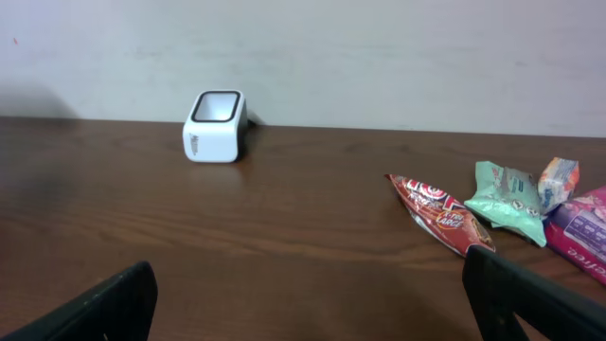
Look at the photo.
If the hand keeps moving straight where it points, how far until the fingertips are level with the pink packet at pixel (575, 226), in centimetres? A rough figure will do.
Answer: 18 cm
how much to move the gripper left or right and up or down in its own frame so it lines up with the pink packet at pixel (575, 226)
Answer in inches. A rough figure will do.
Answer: 11 in to the right and 4 in down
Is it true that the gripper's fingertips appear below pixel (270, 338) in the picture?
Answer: no
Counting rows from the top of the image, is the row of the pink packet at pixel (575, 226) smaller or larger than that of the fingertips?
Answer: smaller
